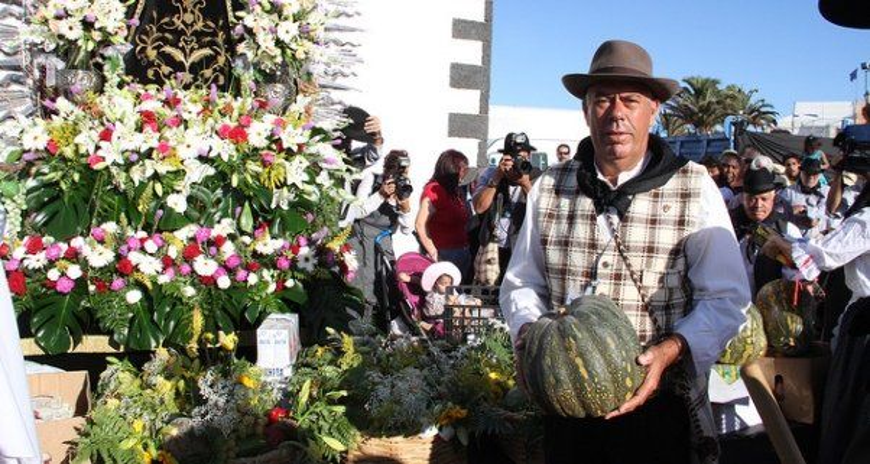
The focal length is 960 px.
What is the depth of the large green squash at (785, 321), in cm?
459.4
